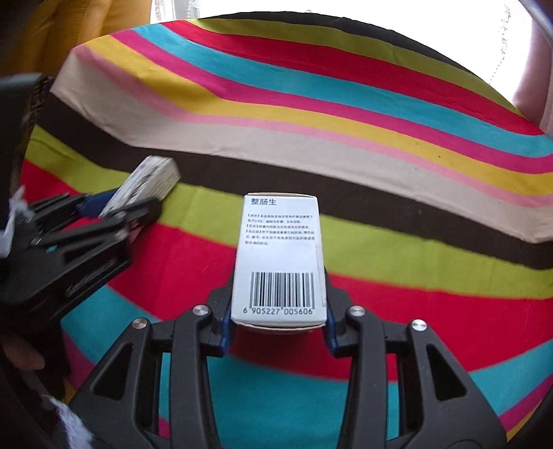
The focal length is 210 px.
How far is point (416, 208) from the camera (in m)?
0.15
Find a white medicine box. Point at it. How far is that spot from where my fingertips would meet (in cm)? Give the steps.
Where the fingertips would meet: pixel (279, 277), depth ≈ 12.9 cm
White medicine box: pixel (280, 255), depth ≈ 9.3 cm
Forward = object depth - fingertip depth = 9.3 - 12.9 = -3.6 cm
Right of the fingertips ≈ 0.0 cm
Down from the fingertips ≈ -2.0 cm
Total distance = √(forward² + right² + down²) = √((-3.6)² + 0.0² + (-2.0)²) = 4.1 cm
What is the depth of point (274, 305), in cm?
7.9
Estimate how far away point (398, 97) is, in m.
0.23
